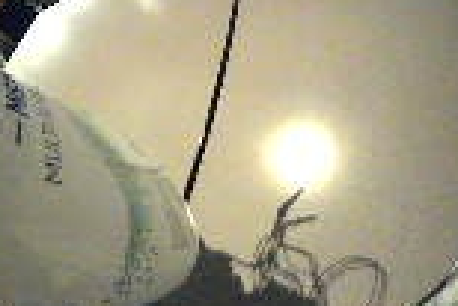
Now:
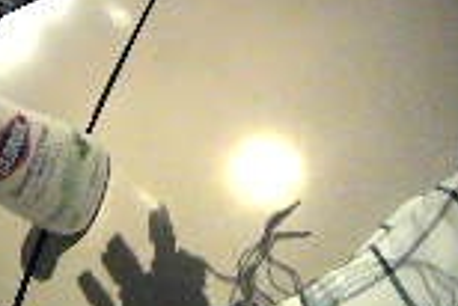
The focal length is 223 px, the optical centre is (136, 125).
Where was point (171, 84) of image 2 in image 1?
[296, 105]
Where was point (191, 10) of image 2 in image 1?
[292, 10]
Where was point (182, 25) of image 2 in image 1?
[289, 28]
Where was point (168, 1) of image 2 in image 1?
out of view
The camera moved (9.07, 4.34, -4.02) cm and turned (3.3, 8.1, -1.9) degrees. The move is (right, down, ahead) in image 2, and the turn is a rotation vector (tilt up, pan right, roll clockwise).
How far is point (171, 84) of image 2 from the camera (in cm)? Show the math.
Same point in image 1: (296, 105)
Lens distortion: too large to triangulate
Depth ~ 25.1 cm
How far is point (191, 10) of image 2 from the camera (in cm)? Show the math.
Same point in image 1: (292, 10)
Lens distortion: too large to triangulate
Depth ~ 30.7 cm
